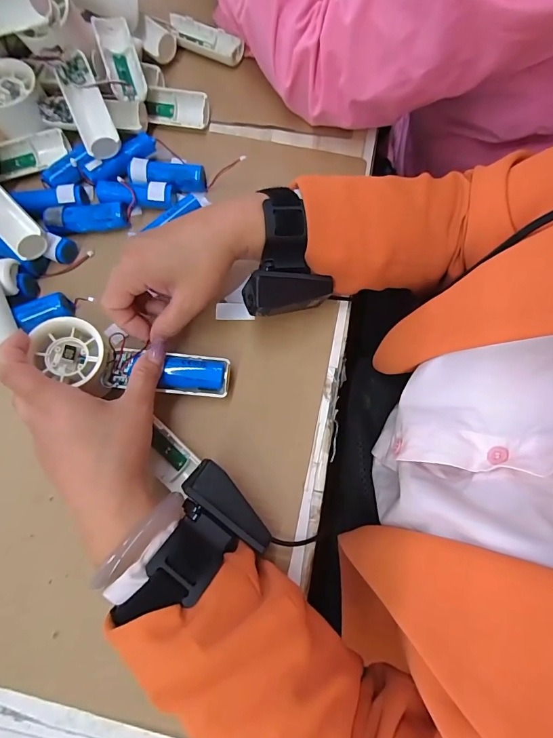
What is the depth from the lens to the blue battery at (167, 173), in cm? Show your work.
Edges: (127, 169), (206, 181)
True span across the line of sight ≈ 7.9 cm
Apparent span = √((206 - 127)² + (181 - 169)²) = 80 px
Focal length ≈ 380 px
Depth = focal length × true span / apparent span = 380 × 7.9 / 80 = 37.5 cm
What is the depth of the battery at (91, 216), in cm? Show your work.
Edges: (42, 222), (128, 216)
True span across the line of sight ≈ 8.2 cm
Apparent span = √((128 - 42)² + (222 - 216)²) = 86 px
Depth = focal length × true span / apparent span = 380 × 8.2 / 86 = 36.2 cm
